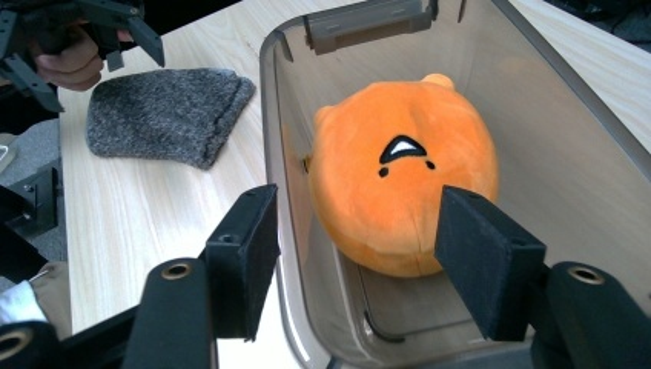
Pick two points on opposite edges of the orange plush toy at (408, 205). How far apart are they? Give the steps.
True size ≈ 12.0 cm
Endpoints: (389, 82), (419, 275)
Size in pixels = √((419 − 389)² + (275 − 82)²) = 195 px
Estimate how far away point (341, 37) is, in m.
0.251
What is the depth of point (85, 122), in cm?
41.8
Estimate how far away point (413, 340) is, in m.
0.232
